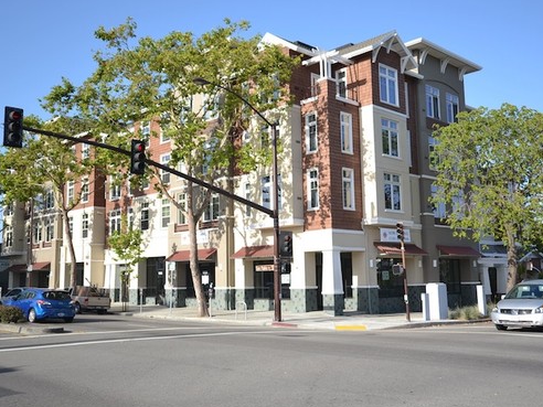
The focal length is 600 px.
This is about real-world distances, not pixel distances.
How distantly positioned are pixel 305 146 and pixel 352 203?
13.7 ft

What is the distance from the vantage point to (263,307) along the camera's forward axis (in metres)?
35.8

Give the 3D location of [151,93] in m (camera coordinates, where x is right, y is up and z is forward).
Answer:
(-6.16, 5.68, 30.74)

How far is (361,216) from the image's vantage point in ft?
108

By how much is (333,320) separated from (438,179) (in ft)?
37.8

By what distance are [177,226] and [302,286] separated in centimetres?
1256

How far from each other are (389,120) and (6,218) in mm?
42415

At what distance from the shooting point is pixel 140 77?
3087 centimetres

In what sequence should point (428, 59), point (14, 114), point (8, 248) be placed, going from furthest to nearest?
point (8, 248) > point (428, 59) > point (14, 114)

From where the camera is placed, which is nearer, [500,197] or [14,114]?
[14,114]

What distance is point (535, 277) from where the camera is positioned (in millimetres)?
54333

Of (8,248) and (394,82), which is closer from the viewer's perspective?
(394,82)

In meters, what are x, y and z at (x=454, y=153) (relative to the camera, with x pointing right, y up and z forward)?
(10.30, 2.80, 34.01)

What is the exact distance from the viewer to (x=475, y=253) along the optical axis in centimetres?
3858

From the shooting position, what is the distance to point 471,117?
33.9 meters

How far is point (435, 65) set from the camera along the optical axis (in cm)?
4047

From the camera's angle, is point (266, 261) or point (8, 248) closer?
point (266, 261)

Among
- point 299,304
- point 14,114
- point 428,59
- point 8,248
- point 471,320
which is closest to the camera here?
point 14,114

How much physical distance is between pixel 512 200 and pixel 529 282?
38.8ft

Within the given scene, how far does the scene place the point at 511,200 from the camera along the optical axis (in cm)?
3217

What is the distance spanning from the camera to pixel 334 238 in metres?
31.2

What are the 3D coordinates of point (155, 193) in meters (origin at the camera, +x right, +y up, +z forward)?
(-8.71, 0.74, 44.73)

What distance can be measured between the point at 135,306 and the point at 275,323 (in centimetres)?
2055
